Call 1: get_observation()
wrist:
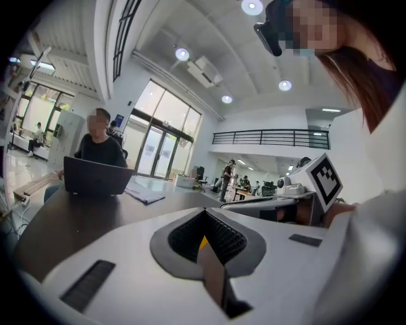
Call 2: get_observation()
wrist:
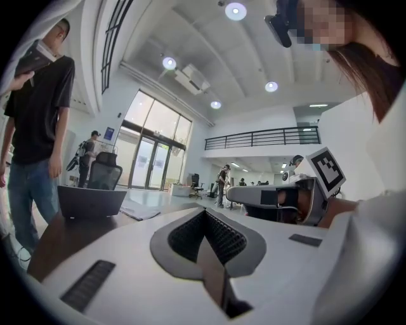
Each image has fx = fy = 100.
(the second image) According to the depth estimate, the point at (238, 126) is 483 cm from the camera.
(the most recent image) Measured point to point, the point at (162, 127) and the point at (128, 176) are 273 cm apart.
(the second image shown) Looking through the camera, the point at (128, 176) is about 329 cm away.
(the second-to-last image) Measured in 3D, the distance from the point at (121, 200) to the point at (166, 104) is 489 cm.
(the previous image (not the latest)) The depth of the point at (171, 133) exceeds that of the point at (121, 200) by 405 cm.
